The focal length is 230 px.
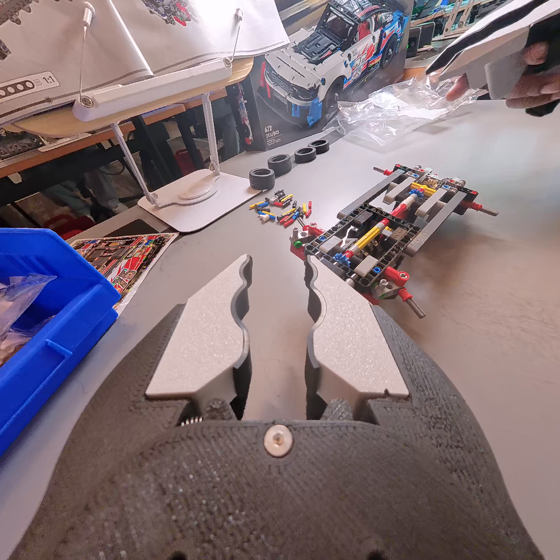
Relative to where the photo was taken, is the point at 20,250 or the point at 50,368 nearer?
the point at 50,368

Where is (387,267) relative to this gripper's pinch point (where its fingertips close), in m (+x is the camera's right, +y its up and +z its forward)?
(0.076, -0.005, 0.014)

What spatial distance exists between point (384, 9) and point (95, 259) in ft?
2.353

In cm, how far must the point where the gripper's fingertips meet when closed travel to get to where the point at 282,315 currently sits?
8.0

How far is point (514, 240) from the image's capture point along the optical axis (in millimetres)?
228

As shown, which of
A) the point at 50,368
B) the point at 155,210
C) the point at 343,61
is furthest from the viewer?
the point at 343,61

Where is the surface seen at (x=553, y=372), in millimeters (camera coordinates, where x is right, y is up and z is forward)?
(173, -58, 148)

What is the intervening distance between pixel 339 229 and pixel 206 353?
0.496 feet

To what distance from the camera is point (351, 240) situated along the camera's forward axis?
0.187 meters

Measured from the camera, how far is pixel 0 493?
157mm

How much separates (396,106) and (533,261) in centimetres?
45.3

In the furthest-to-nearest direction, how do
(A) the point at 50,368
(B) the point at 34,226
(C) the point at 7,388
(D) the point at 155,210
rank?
(B) the point at 34,226 → (D) the point at 155,210 → (A) the point at 50,368 → (C) the point at 7,388

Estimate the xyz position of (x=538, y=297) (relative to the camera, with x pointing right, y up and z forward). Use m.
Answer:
(0.203, -0.014, 0.184)

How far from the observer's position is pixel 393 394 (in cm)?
6.3

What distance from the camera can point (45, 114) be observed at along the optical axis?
0.812ft

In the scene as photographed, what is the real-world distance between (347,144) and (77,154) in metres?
1.481

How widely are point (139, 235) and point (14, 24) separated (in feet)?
0.757

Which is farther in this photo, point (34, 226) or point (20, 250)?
point (34, 226)

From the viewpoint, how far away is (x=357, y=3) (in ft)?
1.478

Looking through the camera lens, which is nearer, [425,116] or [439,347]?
[439,347]

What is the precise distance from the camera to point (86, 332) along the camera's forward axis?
20.7 cm

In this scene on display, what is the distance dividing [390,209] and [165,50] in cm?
34.3

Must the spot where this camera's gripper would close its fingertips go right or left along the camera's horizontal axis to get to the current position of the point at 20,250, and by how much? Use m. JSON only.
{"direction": "left", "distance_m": 0.238}

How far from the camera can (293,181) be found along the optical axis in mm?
410

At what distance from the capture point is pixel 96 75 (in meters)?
0.256

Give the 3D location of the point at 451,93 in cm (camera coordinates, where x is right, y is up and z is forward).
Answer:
(20.3, 22.1, 27.8)

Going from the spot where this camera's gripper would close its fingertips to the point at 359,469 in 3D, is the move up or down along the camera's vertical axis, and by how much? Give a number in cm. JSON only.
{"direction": "down", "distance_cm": 5.2}
